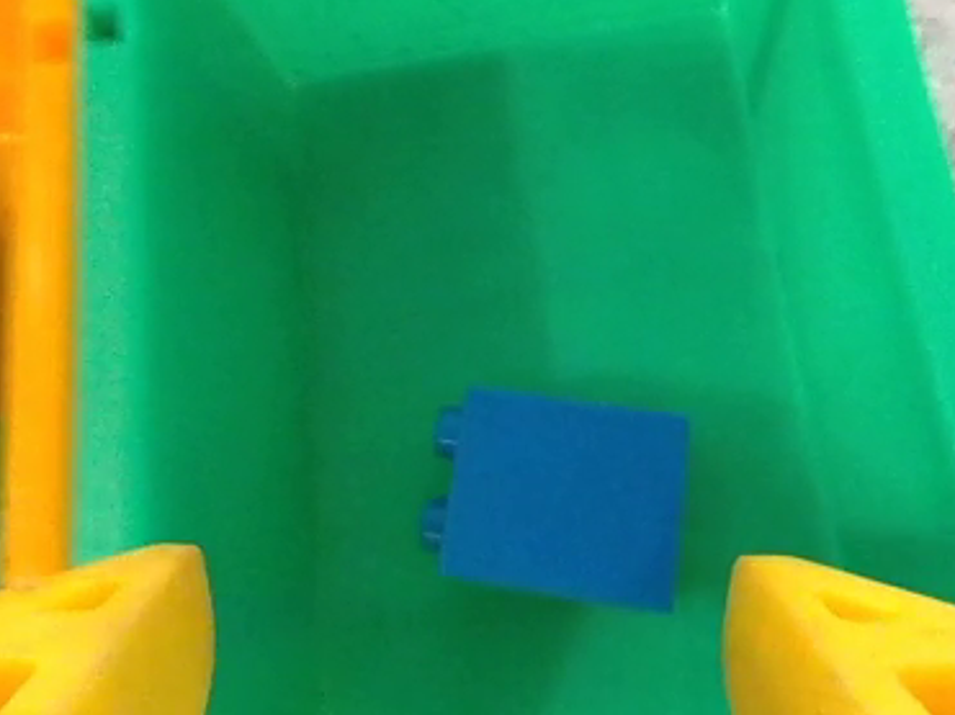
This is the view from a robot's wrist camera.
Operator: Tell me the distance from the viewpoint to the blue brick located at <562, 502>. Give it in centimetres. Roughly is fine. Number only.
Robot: 17
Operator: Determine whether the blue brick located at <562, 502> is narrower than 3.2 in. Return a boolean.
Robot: True
